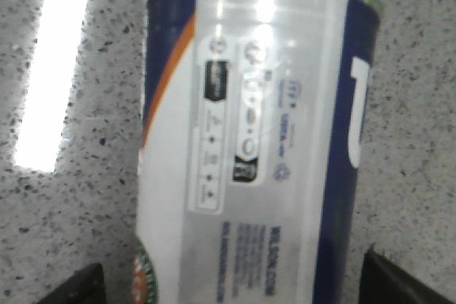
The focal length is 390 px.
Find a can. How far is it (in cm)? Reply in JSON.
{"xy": [256, 83], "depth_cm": 7.7}
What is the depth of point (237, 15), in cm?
7.5
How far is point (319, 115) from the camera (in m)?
0.082
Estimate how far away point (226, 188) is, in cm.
8.0
